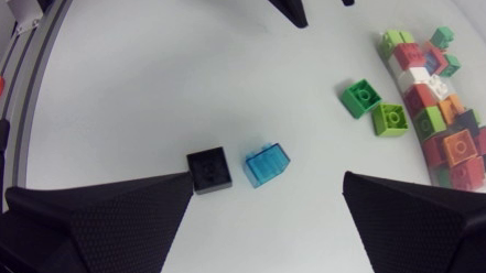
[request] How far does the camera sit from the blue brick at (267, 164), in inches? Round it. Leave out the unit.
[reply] 8
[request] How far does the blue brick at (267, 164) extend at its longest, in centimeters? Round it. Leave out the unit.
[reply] 4
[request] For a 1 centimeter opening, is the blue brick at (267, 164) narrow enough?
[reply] no
